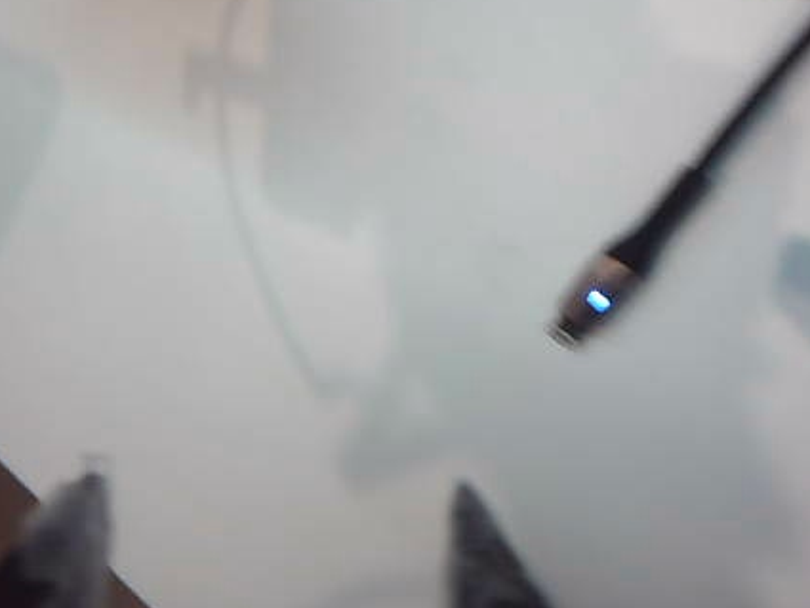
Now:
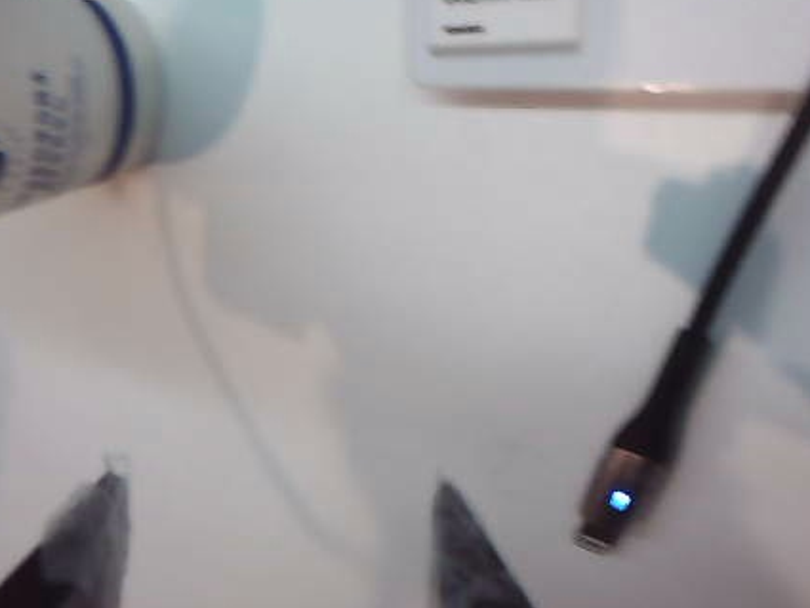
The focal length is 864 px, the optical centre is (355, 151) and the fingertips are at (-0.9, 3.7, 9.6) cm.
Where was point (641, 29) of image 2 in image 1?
out of view
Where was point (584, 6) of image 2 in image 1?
out of view
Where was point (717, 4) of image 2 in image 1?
out of view
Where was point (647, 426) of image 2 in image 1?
[636, 244]
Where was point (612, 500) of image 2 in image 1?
[591, 299]
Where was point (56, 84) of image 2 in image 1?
out of view
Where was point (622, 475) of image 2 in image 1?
[605, 278]
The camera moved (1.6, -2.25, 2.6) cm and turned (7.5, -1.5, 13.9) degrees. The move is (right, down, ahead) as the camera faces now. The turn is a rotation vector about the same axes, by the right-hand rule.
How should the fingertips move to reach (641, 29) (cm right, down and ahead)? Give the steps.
In image 1: out of view, so can't triangulate
Depth ≈ 14.5 cm
Right of the camera = (x − centre x) × depth / focal length = (641 − 355) × 14.5 / 864 = 4.8 cm
Down from the camera = (y − centre y) × depth / focal length = (29 − 151) × 14.5 / 864 = -2.0 cm
Offset = (right, down, depth) − fingertips = (4.8, -2.0, 14.5) − (-0.9, 3.7, 9.6) = (5.7, -5.7, 4.9) cm
Between the fingers? no
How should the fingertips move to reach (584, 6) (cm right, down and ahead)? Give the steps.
In image 1: out of view, so can't triangulate
Depth ≈ 15.0 cm
Right of the camera = (x − centre x) × depth / focal length = (584 − 355) × 15.0 / 864 = 4.0 cm
Down from the camera = (y − centre y) × depth / focal length = (6 − 151) × 15.0 / 864 = -2.5 cm
Offset = (right, down, depth) − fingertips = (4.0, -2.5, 15.0) − (-0.9, 3.7, 9.6) = (4.9, -6.2, 5.4) cm
Between the fingers? no
